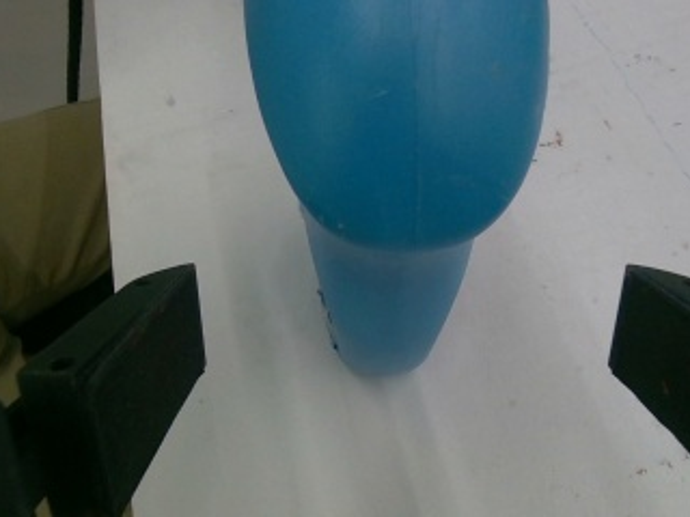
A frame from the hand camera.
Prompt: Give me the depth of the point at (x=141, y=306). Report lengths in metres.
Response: About 0.079 metres

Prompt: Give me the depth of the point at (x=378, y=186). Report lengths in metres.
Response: About 0.073 metres

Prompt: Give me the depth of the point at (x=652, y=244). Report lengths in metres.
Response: About 0.231 metres

